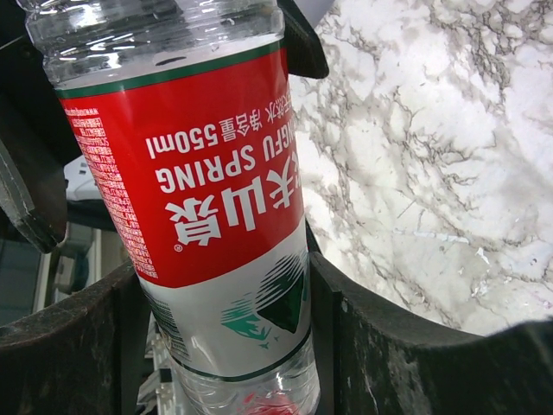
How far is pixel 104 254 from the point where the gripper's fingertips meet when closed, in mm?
2465

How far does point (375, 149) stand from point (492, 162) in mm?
151

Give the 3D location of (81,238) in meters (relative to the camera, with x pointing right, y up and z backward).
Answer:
(-1.267, -0.200, -2.333)

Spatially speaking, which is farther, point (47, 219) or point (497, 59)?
point (497, 59)

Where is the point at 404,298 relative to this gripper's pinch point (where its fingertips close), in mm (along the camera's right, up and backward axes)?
(163, -84, -287)

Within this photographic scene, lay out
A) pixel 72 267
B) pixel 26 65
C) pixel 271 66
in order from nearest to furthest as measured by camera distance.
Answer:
1. pixel 271 66
2. pixel 26 65
3. pixel 72 267

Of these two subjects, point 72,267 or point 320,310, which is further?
point 72,267

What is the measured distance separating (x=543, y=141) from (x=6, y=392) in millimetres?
433

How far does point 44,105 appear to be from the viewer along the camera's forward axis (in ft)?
0.47

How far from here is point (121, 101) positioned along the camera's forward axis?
0.241 ft

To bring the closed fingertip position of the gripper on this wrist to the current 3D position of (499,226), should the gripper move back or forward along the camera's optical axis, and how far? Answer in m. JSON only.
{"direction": "forward", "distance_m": 0.229}

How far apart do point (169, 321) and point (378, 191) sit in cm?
42.6

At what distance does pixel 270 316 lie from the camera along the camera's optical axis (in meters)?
0.10

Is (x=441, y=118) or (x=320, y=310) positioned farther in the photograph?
(x=441, y=118)

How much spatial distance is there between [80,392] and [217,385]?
0.05m

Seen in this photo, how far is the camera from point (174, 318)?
102 mm

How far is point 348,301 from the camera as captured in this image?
0.302ft

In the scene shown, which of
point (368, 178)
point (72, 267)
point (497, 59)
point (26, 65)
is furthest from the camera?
point (72, 267)

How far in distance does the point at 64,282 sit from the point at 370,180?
2.20 metres

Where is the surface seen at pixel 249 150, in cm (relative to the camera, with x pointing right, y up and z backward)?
(-0.6, 1.3, -8.5)

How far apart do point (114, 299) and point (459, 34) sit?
495 millimetres

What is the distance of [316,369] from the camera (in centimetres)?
12.8

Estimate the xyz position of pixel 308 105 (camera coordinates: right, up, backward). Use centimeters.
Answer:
(5.4, 17.4, -64.4)

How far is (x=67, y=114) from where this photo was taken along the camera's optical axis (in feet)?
0.27

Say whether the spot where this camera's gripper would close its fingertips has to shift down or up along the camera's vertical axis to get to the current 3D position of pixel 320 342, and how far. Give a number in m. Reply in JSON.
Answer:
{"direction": "down", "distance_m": 0.023}

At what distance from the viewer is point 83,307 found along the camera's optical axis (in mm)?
84

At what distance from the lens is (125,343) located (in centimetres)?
10.1
